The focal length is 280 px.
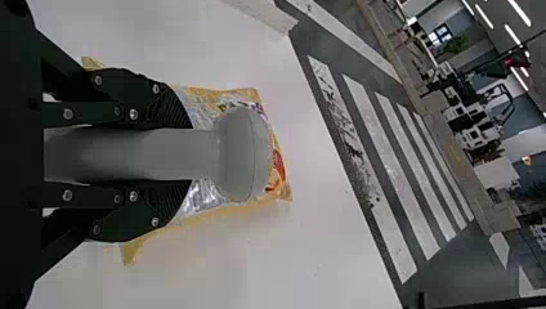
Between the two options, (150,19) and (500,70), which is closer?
(150,19)

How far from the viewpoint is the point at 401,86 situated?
5.876 m

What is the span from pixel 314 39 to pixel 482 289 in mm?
3791

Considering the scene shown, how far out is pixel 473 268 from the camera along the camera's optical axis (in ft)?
12.019

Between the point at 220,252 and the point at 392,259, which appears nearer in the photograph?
the point at 220,252

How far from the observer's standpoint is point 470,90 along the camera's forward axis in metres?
8.479

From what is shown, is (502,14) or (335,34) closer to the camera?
(335,34)

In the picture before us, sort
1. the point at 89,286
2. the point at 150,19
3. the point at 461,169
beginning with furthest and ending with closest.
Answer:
the point at 461,169 > the point at 150,19 > the point at 89,286

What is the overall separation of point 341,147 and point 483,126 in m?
7.823

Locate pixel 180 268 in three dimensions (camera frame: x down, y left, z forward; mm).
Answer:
(115, 96, 277)

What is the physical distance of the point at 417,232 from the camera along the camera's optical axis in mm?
2864

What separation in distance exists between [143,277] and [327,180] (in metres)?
0.379

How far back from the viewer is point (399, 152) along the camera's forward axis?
12.021 feet

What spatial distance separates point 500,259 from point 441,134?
2.742m

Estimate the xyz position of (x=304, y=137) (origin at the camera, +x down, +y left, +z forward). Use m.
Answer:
(-0.033, -0.055, 0.569)

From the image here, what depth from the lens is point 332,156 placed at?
2.008 ft

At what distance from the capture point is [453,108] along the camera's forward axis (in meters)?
7.994

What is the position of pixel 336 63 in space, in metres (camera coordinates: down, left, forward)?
(-1.111, -0.735, 3.459)

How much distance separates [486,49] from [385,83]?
402.85 inches

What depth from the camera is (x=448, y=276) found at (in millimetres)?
2923

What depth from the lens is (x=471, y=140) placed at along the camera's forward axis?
7.773 metres

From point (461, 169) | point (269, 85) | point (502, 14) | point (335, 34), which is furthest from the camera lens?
point (502, 14)

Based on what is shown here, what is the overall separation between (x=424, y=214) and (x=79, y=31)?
142.89 inches
